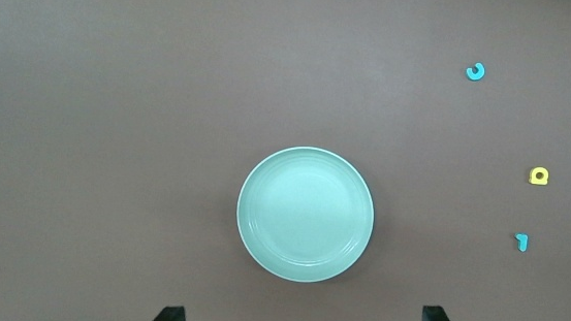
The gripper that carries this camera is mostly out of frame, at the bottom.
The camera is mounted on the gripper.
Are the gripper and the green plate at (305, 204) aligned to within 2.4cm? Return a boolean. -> false
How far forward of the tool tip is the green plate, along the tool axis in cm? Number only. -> 43.0
